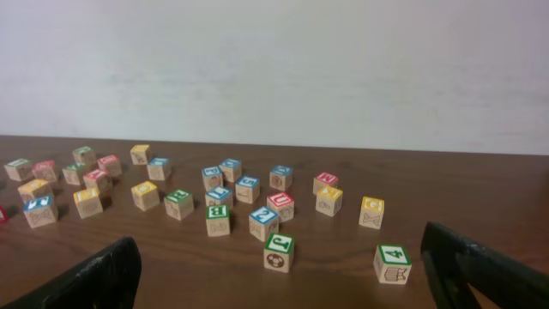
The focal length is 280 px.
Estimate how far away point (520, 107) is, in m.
0.564
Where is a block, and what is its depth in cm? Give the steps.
Position in the image: (391, 258)
Edges: (373, 263), (411, 265)
Apparent size = sqrt((411 - 373)^2 + (265 - 263)^2) = 38 px
Real size ≈ 4.1 cm
Depth = focal length * real size / apparent size = 280 * 4.1 / 38 = 30.2 cm
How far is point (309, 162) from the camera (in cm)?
57.3
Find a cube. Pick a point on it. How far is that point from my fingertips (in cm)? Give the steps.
Where the fingertips would meet: at (271, 255), depth ≈ 9.5 cm
Cube: at (263, 217), depth ≈ 37.1 cm
Ahead = object depth - fingertip depth = 37.1 - 9.5 = 27.6 cm
Right of the fingertips ≈ -1.0 cm
Down from the fingertips ≈ 5.1 cm
Total distance = sqrt(ahead^2 + right^2 + down^2) = sqrt(27.6^2 + (-1.0)^2 + 5.1^2) = 28.1 cm
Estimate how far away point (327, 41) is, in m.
0.543
